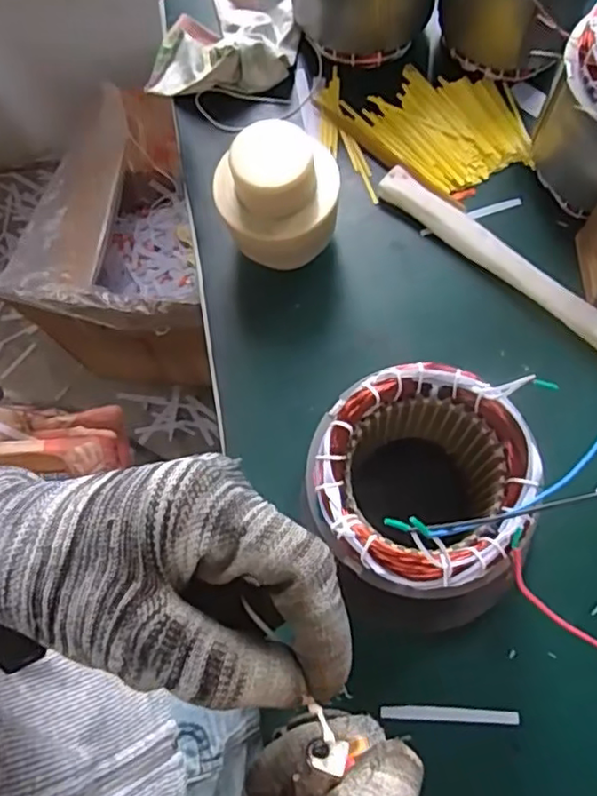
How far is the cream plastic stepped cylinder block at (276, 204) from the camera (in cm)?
57.5
